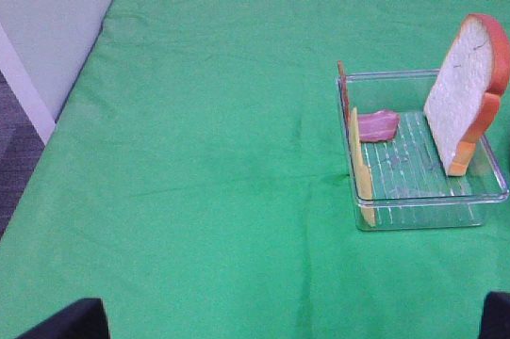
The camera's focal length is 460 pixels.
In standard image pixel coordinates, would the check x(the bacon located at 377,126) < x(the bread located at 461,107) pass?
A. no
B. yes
B
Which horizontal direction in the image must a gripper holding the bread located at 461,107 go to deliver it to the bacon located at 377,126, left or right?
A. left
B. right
A
